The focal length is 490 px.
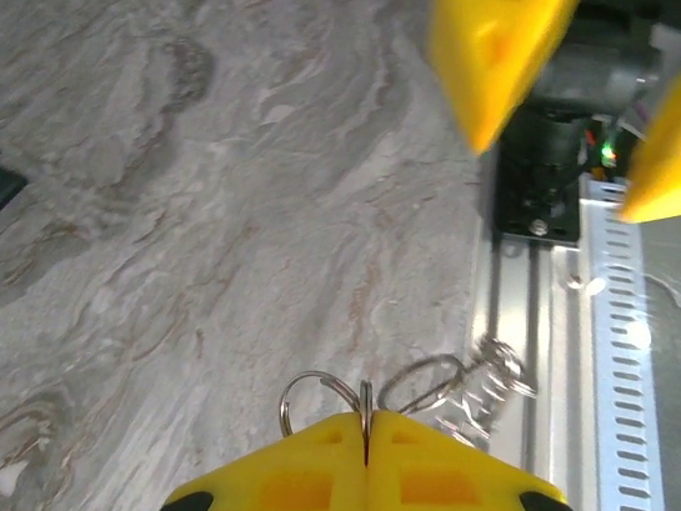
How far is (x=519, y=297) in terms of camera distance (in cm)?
37.0

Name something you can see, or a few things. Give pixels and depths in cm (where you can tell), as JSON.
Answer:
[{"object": "keyring", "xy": [365, 399]}, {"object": "aluminium rail", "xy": [601, 371], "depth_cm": 33.8}]

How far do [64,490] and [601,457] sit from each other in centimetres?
35.4

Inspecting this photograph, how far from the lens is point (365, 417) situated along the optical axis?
8.6cm

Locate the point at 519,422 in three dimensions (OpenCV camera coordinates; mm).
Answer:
(121, 113, 326)

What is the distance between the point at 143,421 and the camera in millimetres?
344

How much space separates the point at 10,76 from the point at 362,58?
14.96 inches

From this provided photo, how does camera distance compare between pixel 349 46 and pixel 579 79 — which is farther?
pixel 349 46

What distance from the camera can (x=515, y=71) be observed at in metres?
0.09

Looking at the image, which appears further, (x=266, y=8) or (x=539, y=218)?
(x=266, y=8)

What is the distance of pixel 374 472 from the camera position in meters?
0.07

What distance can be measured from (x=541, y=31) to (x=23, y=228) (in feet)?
1.54

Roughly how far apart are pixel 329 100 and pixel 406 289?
218 millimetres

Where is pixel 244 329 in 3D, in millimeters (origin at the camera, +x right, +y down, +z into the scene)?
(-73, 56, 373)

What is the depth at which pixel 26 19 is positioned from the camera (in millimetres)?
585

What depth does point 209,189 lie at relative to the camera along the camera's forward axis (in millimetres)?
442

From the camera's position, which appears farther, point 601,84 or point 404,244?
point 404,244

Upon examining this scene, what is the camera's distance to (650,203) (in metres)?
0.08
